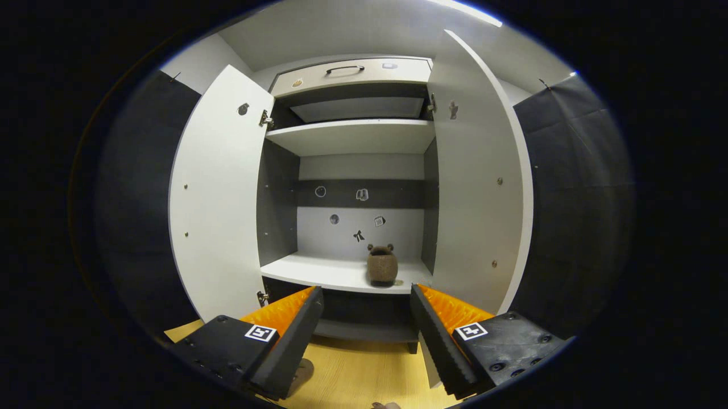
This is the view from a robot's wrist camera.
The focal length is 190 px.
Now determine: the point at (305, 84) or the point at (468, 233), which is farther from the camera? The point at (305, 84).
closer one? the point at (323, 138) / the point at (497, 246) The point at (497, 246).
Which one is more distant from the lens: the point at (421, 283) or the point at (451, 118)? The point at (421, 283).
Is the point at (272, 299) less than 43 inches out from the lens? Yep.
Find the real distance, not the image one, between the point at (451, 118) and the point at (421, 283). 17.3 inches.
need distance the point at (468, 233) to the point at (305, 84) 23.9 inches.
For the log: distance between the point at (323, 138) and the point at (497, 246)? 20.9 inches.
